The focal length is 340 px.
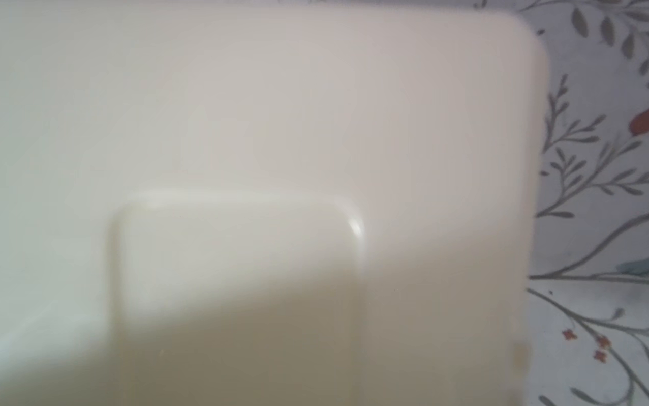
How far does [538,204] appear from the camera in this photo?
14.6 cm

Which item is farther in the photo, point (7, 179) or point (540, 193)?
point (540, 193)

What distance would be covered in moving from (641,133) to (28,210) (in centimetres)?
18.0

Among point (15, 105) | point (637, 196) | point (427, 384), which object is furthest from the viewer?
point (637, 196)

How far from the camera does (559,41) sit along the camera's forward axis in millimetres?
139

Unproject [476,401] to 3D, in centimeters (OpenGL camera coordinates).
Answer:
(2.4, -3.0, -6.1)

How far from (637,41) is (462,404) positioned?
14.2 centimetres

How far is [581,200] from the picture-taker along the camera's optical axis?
0.142 m

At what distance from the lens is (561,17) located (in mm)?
138

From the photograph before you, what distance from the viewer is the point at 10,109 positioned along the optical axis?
0.127 ft

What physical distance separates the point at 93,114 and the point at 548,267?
0.526 ft

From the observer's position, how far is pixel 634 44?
133 mm

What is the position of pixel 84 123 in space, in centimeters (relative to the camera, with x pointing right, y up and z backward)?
(-3.2, 1.0, -4.1)

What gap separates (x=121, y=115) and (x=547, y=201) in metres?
0.152

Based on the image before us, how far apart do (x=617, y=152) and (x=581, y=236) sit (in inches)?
1.22

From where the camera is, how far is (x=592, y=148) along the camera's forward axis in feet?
0.458

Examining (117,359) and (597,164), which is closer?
(117,359)

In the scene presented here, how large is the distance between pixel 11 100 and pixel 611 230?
177 millimetres

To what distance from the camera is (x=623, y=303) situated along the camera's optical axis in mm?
141

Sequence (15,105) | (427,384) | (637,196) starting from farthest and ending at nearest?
(637,196)
(427,384)
(15,105)

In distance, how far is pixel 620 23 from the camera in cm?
13.4

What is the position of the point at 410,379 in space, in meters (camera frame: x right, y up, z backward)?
(0.014, -0.027, -0.061)

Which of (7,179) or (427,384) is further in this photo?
(427,384)
